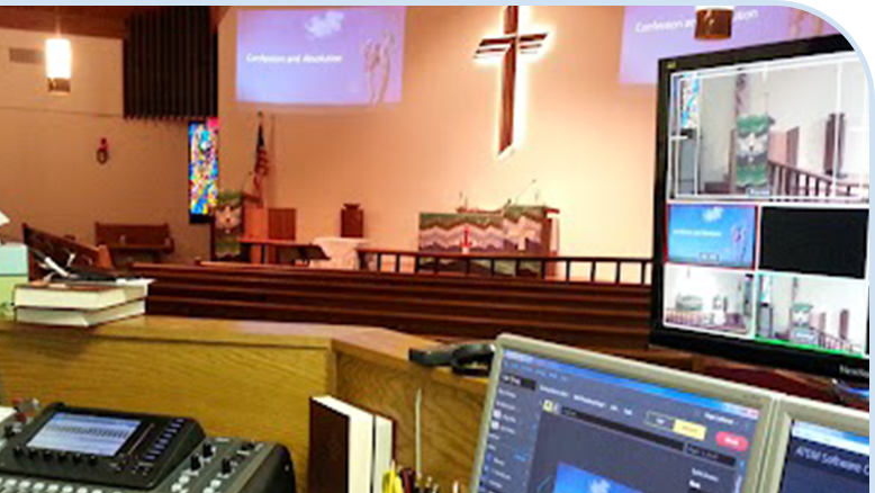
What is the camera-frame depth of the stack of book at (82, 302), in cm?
193.6
